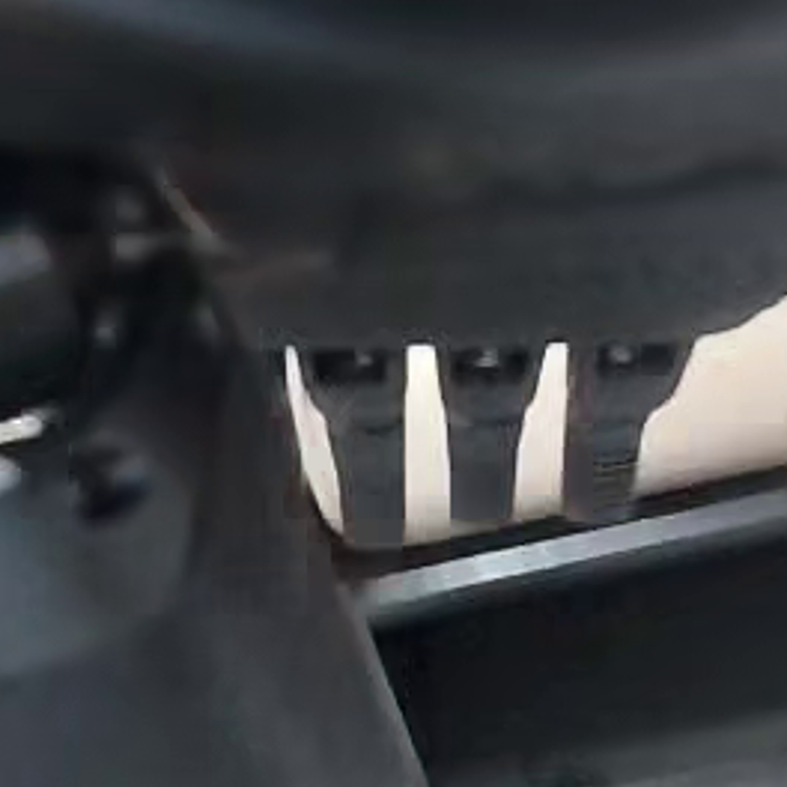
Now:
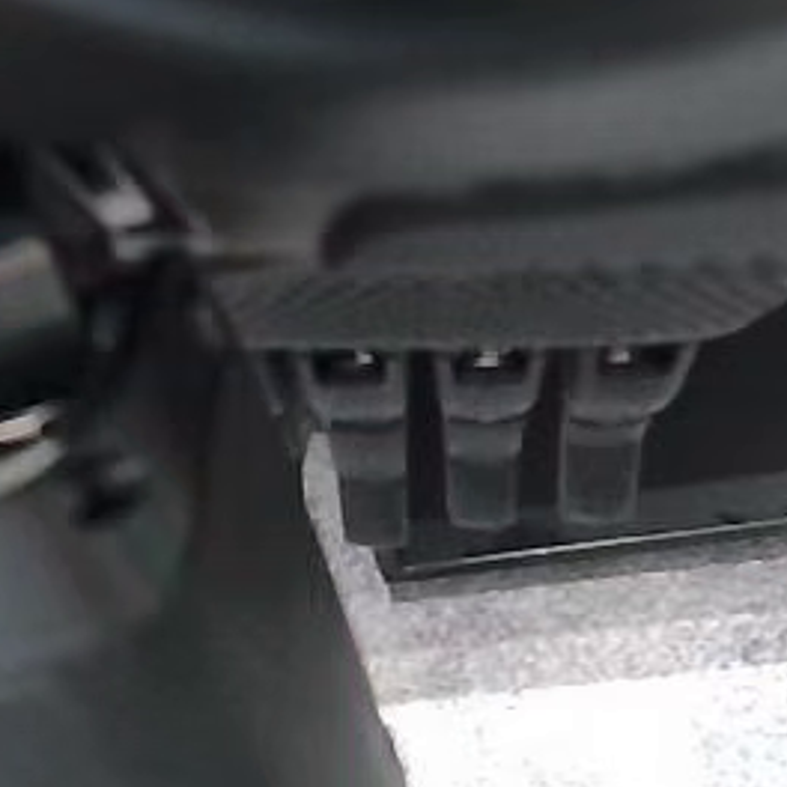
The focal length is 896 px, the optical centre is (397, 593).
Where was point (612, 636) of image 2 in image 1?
out of view
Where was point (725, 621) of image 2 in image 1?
out of view
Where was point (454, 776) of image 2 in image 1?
out of view
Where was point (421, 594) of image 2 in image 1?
out of view
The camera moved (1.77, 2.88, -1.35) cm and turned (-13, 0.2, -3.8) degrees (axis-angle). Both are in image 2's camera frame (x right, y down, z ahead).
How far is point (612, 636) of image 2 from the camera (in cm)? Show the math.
In image 1: out of view, so can't triangulate
Estimated depth ≈ 51.0 cm
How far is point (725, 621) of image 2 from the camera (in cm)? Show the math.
In image 1: out of view, so can't triangulate
Estimated depth ≈ 49.7 cm
